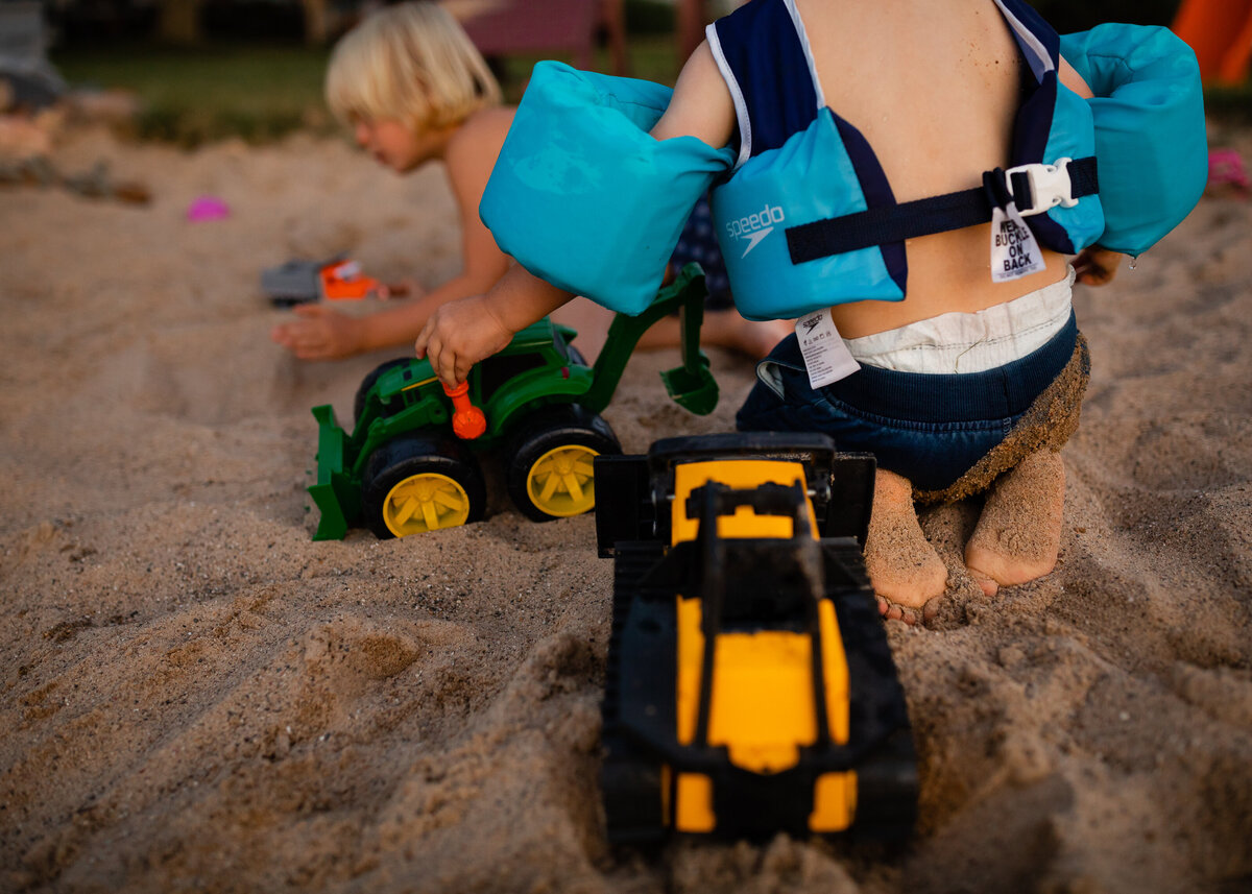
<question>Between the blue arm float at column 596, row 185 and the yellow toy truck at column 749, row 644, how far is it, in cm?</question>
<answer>31.5 centimeters</answer>
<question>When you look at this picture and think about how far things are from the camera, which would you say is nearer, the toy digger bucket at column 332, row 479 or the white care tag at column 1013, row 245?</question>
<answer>the white care tag</answer>
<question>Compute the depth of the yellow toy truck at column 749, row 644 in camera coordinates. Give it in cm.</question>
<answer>62.7 centimeters</answer>
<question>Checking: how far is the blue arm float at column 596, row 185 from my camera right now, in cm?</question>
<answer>74.7 centimeters</answer>
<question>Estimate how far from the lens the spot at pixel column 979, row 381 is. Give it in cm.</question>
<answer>81.2 centimeters</answer>
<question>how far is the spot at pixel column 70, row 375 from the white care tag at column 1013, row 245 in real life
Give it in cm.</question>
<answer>107.3 centimeters</answer>
